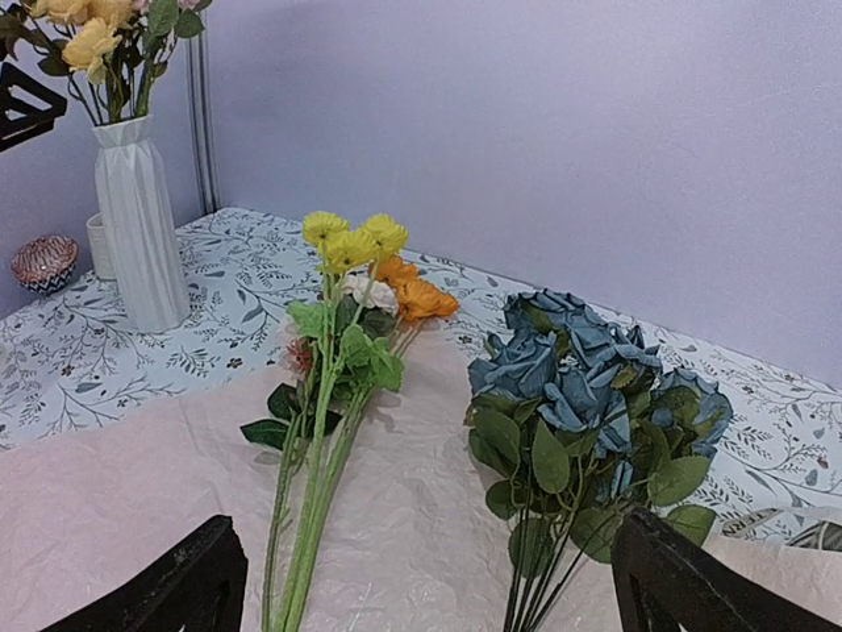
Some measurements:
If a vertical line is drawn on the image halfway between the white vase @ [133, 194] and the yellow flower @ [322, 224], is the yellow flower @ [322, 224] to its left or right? right
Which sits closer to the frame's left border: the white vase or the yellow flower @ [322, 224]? the white vase
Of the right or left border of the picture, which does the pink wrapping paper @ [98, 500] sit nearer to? left
